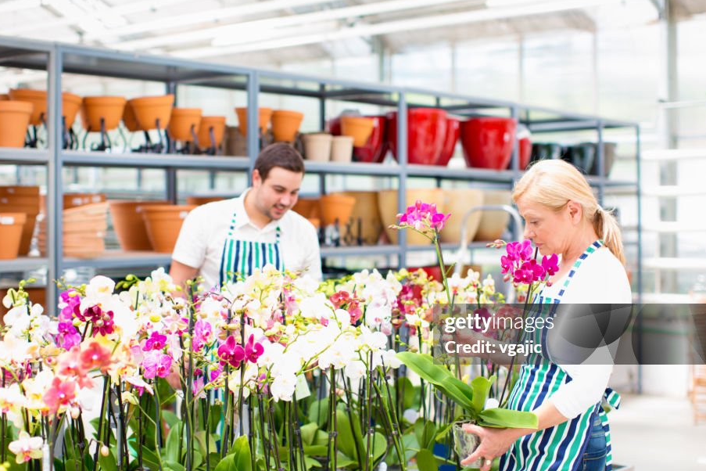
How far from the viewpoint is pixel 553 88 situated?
8263 mm

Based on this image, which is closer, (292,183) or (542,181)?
(542,181)

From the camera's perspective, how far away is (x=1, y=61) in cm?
348

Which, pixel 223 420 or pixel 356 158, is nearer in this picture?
pixel 223 420

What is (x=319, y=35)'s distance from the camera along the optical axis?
8.67 metres

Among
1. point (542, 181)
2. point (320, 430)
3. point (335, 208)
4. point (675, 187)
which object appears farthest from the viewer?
point (675, 187)

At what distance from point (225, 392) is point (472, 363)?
2.04 ft

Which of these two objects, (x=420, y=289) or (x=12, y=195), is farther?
(x=12, y=195)

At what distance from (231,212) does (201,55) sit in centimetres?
707

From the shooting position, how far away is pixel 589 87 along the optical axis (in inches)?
314

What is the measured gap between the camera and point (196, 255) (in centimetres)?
283

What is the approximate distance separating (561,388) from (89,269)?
361 centimetres

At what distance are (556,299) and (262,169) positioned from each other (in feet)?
4.55

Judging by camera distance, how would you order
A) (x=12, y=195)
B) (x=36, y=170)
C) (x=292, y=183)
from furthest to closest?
(x=36, y=170), (x=12, y=195), (x=292, y=183)

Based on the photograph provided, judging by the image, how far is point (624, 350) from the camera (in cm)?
164

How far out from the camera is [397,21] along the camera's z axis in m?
8.94

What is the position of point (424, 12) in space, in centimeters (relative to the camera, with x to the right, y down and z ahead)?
(76, -233, 899)

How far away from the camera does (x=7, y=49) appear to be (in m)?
3.30

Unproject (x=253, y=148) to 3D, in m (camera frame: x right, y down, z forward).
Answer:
(-0.46, -0.40, 3.94)

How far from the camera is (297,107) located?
980 centimetres

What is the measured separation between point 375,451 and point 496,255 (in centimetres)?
597

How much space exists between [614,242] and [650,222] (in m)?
5.98

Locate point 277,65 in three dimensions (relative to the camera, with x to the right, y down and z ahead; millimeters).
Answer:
(-874, -1980, 9963)
